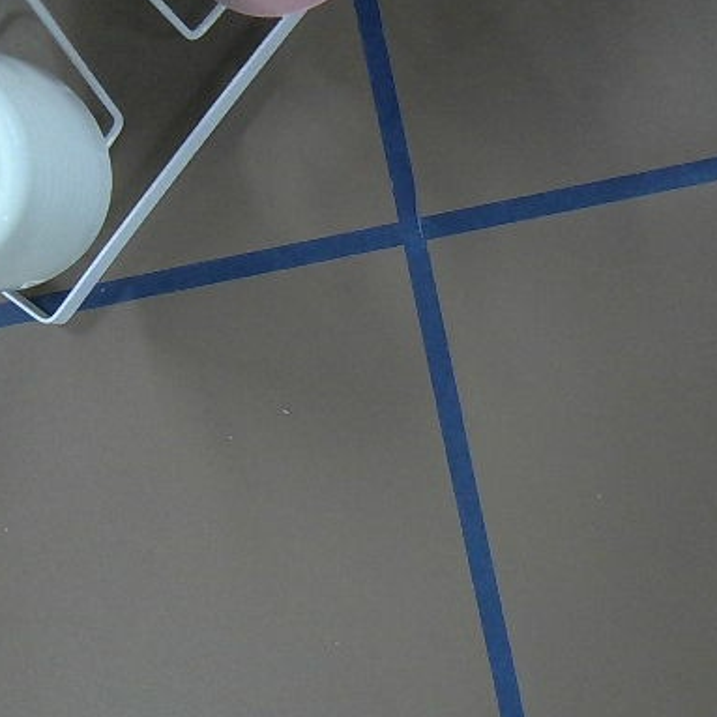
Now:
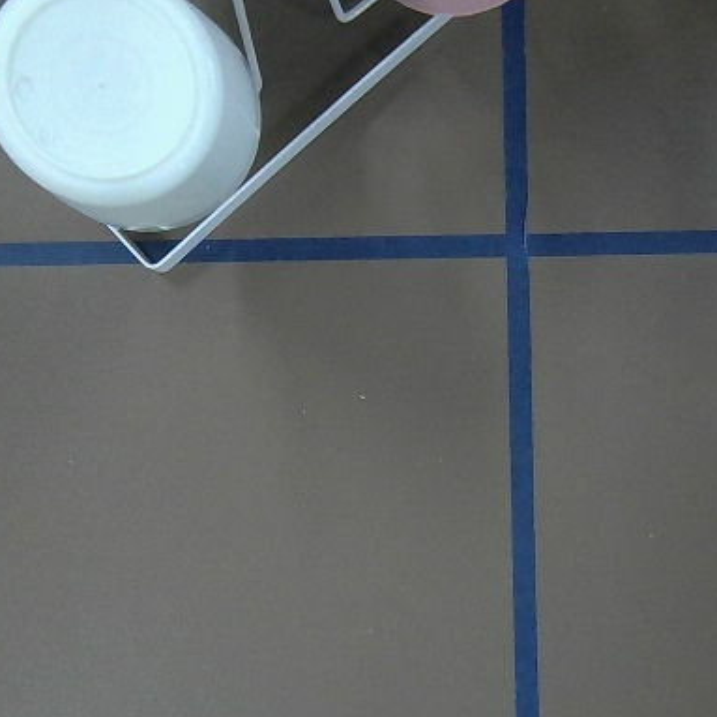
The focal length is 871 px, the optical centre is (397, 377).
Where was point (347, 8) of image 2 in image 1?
[193, 26]
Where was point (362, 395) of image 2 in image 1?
[284, 410]
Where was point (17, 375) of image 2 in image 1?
out of view
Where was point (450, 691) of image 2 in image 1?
[427, 688]
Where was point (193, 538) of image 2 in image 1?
[143, 582]
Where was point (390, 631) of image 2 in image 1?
[356, 639]
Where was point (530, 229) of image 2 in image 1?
[423, 212]
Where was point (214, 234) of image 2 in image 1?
[107, 276]
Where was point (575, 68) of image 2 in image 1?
[437, 42]
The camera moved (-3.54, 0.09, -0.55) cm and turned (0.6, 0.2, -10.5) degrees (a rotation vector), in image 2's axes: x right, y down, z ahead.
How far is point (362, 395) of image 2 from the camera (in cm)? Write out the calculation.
In image 1: (284, 410)
Lens distortion: small
Without the rotation = (284, 410) rotated by (-0.6, -0.2, 10.5) degrees = (276, 398)
Shift in x = 276 - 362 = -86 px
Pixels from centre = 276 - 397 = -121 px
Depth = (focal length * move right - pixels from centre * move ahead) / shift = (871 * (-3.54) - (-121) * (-0.55)) / (-86) = (-3083.34 - 66.55) / (-86) = -3149.89 / (-86) = 36.6 cm
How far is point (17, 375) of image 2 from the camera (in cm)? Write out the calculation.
In image 1: out of view, so can't triangulate
Depth: about 36.3 cm
